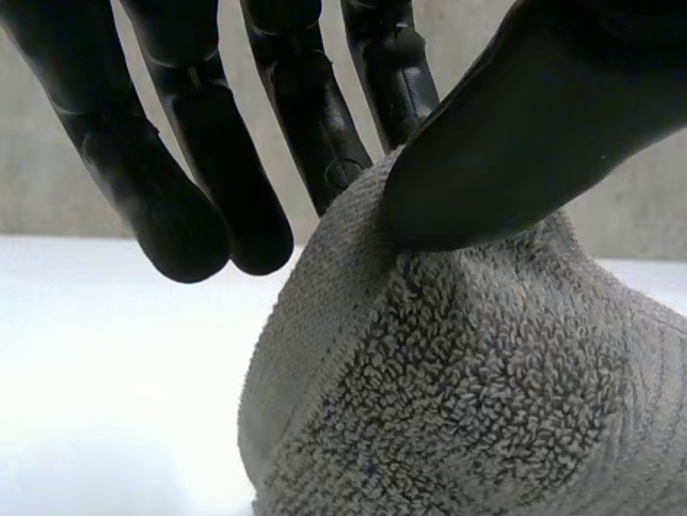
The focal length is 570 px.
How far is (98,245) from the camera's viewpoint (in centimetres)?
69.4

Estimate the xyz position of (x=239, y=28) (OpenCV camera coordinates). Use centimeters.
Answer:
(-12.4, -27.3, 69.4)

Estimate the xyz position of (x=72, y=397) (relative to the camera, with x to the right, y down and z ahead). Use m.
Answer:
(-0.180, 0.093, 0.378)

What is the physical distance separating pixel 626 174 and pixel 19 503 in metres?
0.924

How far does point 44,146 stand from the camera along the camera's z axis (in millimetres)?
675

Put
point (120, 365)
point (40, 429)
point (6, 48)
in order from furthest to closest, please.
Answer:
point (6, 48), point (120, 365), point (40, 429)

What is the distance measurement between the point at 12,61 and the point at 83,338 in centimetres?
37.2

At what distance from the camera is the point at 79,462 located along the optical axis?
0.314 metres

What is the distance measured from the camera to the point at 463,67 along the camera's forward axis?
0.790 m

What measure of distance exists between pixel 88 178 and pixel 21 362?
0.343 meters

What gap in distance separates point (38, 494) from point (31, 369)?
14.1cm

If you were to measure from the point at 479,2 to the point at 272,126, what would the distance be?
32.1cm

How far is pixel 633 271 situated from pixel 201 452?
2.549 ft

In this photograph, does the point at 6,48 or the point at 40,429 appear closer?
the point at 40,429

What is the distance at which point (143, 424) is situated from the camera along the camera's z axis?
35.5 cm

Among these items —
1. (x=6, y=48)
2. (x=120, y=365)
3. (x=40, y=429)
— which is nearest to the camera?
(x=40, y=429)

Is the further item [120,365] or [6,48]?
[6,48]

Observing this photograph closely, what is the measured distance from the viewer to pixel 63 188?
2.280 ft

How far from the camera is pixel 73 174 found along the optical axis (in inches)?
27.29

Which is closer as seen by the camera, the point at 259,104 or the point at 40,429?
the point at 40,429

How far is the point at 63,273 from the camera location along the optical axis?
0.596 m

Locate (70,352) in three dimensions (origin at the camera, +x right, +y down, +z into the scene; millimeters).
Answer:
(-209, 72, 437)

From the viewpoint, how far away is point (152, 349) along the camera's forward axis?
1.489 ft
